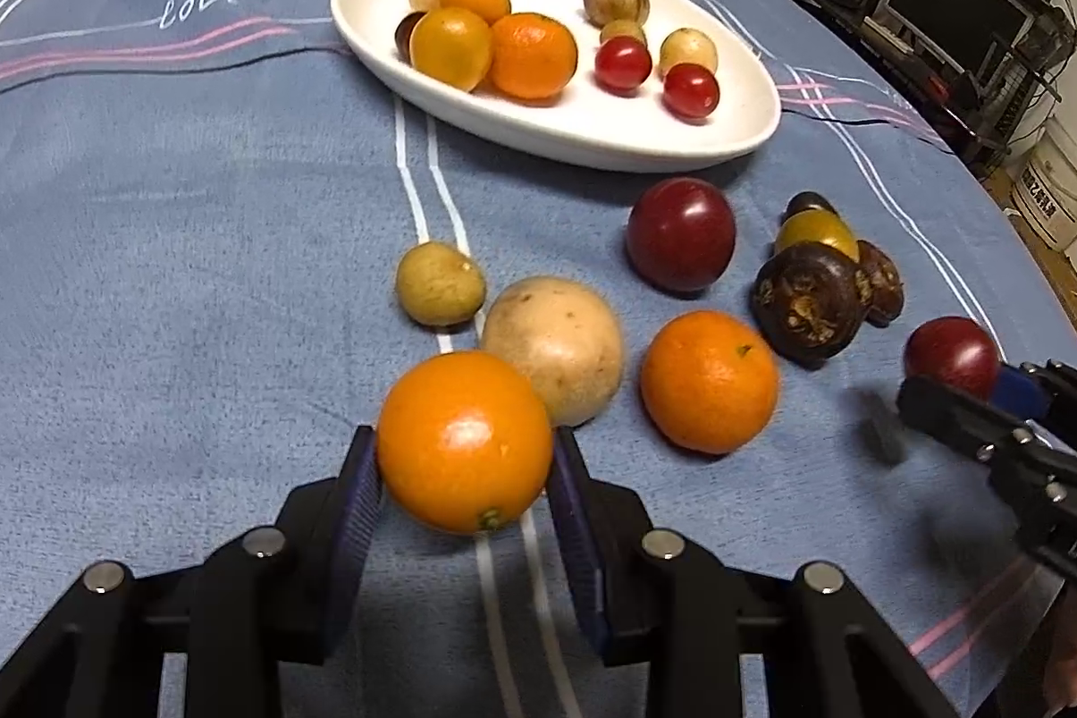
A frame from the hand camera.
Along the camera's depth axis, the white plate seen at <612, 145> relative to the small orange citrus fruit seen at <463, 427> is farther.
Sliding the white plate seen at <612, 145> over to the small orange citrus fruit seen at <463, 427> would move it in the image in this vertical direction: down.
